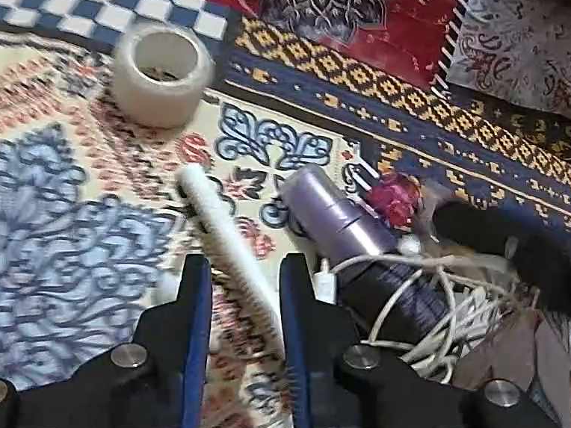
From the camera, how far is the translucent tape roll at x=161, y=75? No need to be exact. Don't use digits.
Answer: Seventeen centimetres.
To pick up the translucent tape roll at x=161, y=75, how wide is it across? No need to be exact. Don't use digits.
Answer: Four centimetres.
